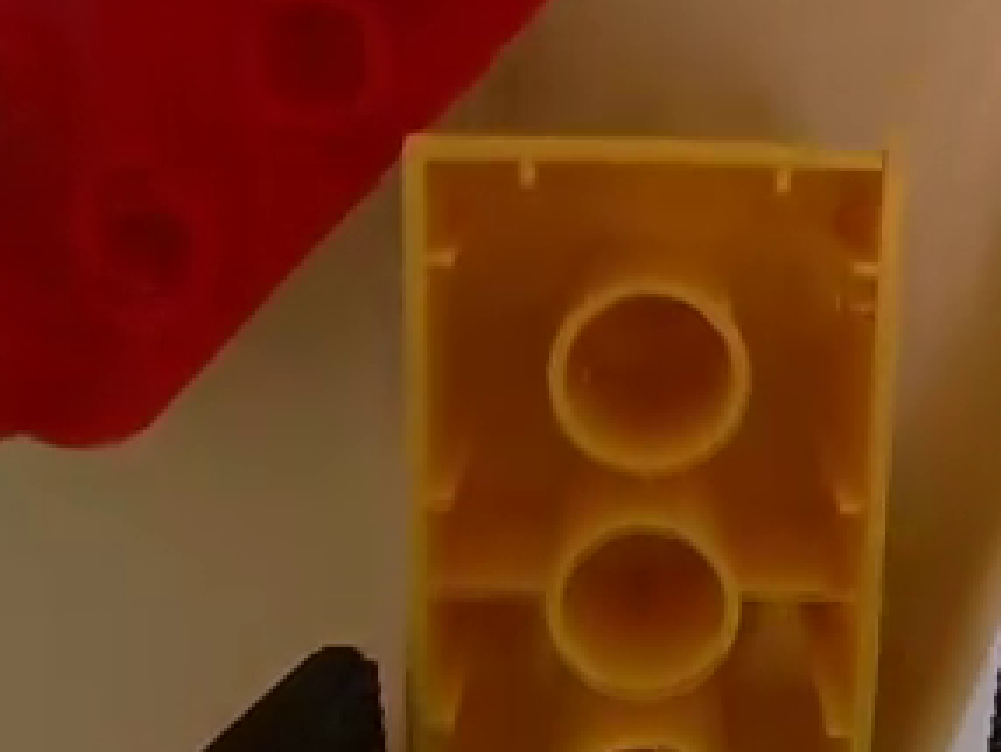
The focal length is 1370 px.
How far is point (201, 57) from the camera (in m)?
0.09
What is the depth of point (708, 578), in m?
0.09
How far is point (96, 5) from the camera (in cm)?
8.3
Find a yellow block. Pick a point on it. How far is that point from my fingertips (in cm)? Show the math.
Where the fingertips would meet: pixel (695, 715), depth ≈ 9.5 cm
Yellow block: pixel (652, 327), depth ≈ 9.2 cm
Forward = object depth - fingertip depth = 9.2 - 9.5 = -0.3 cm
Right of the fingertips ≈ -0.3 cm
Down from the fingertips ≈ -2.7 cm
Straight-line distance = √(forward² + right² + down²) = √((-0.3)² + (-0.3)² + (-2.7)²) = 2.7 cm
